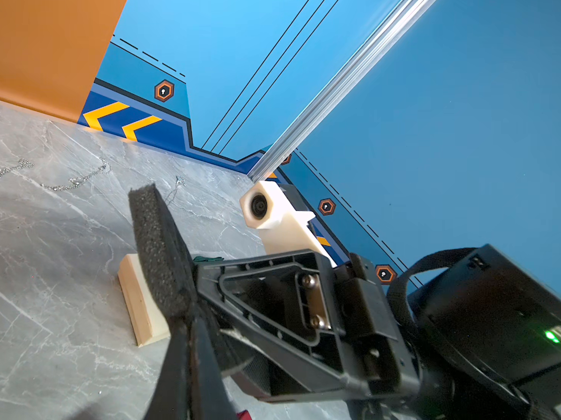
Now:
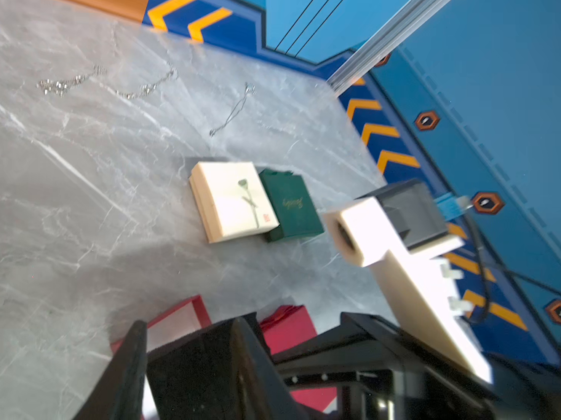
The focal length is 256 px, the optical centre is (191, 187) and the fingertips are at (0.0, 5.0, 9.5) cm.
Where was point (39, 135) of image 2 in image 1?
out of view
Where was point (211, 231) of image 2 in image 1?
[139, 332]
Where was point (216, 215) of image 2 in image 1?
[144, 312]
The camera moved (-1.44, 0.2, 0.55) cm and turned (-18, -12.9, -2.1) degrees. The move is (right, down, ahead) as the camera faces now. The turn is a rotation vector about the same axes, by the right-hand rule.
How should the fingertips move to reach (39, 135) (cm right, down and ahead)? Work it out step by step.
Same point in image 1: out of view, so can't triangulate
Depth by eye ≈ 26.8 cm
Right of the camera ≈ -15.9 cm
Down from the camera ≈ -5.1 cm
From the fingertips = (right, down, depth) - fingertips = (-15.9, -5.1, 26.8) - (0.0, 5.0, 9.5) = (-15.9, -10.1, 17.3) cm
Between the fingers? no
